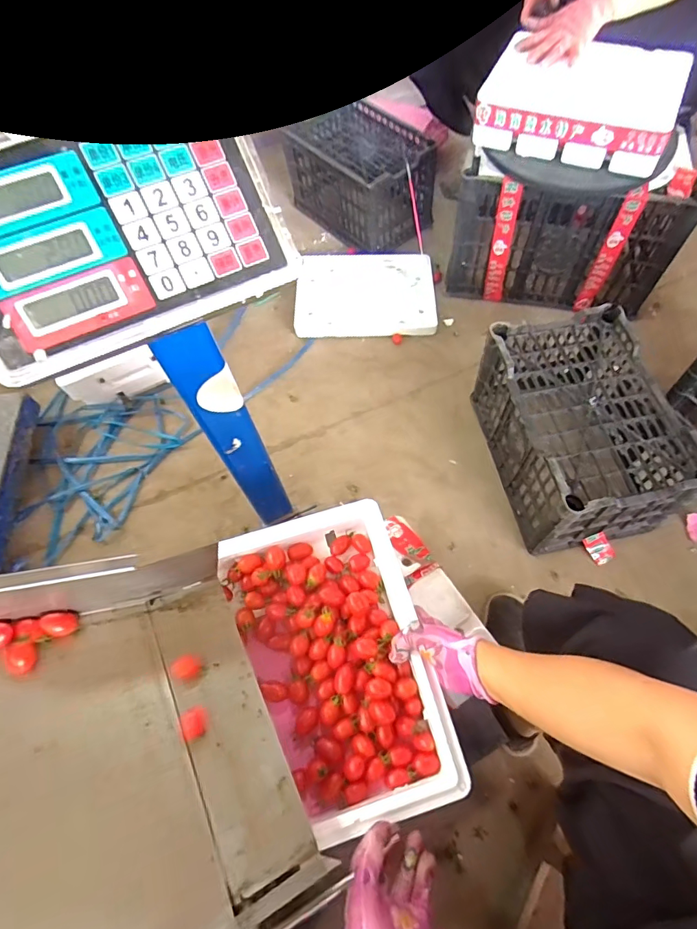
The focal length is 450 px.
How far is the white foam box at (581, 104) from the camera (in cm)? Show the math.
Endpoints: (476, 95), (677, 120)
Real size ~ 38.6 cm
Apparent size = sqrt((677 - 476)**2 + (120 - 95)**2) = 203 px
Depth = focal length * real size / apparent size = 450 * 38.6 / 203 = 85.6 cm
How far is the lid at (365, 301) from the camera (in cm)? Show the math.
Endpoints: (295, 296), (435, 294)
Real size ~ 35.9 cm
Apparent size = sqrt((435 - 295)**2 + (296 - 294)**2) = 140 px
Depth = focal length * real size / apparent size = 450 * 35.9 / 140 = 115.4 cm
